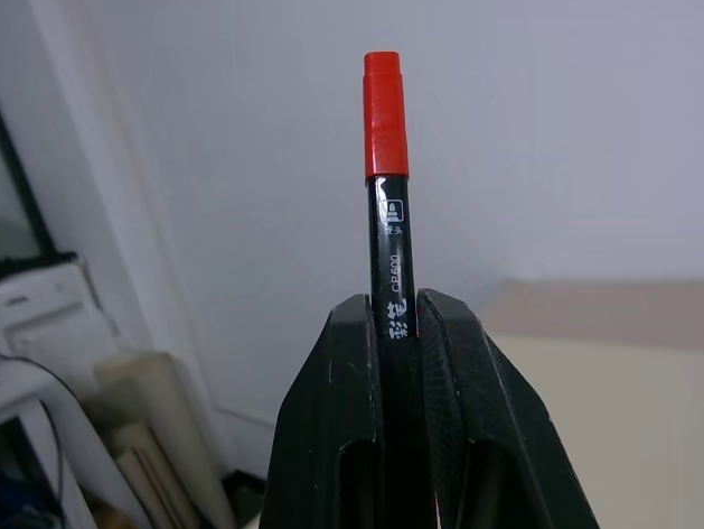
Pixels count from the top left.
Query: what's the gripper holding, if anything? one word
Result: Marker
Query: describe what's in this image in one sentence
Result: A black two-jaw gripper holds a black marker with a red cap upright in front of a pale wall, with blurry white and beige items at the lower left.
Query: Say how far the slim red-and-black marker at (387,198) is from the spot at pixel (493,358).
Result: Roughly 47mm
